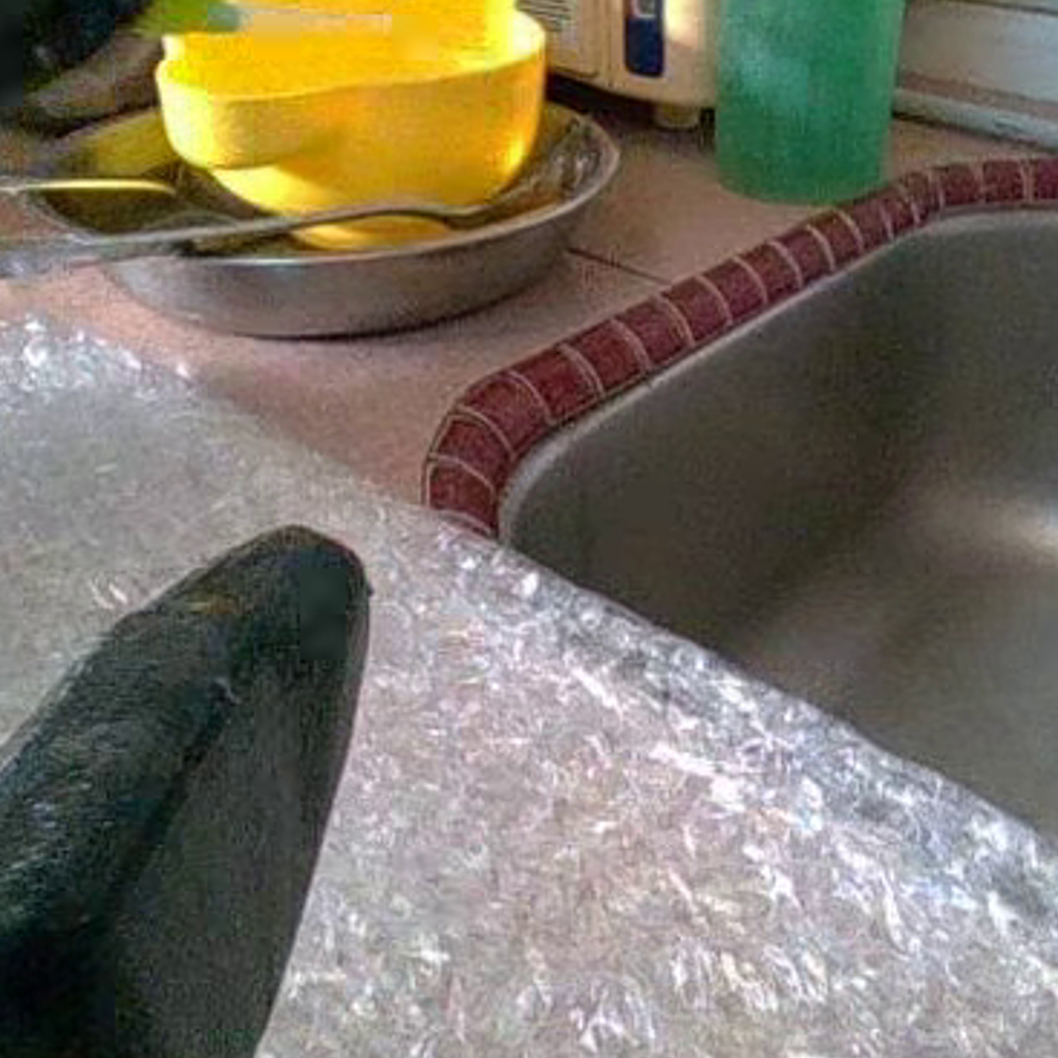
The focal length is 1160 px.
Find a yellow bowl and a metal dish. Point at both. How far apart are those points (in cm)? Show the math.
Yellow bowl: pixel (307, 110), depth ≈ 28.8 cm
Metal dish: pixel (281, 289), depth ≈ 28.0 cm
Gap in the image plane ≈ 4.6 cm
Depth gap = 28.8 − 28.0 = 0.8 cm
Total distance = √(gap in the image plane² + depth gap²) = √(4.6² + 0.8²) = 4.7 cm
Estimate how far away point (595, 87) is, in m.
0.46
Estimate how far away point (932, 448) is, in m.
0.46
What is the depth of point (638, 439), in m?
0.32
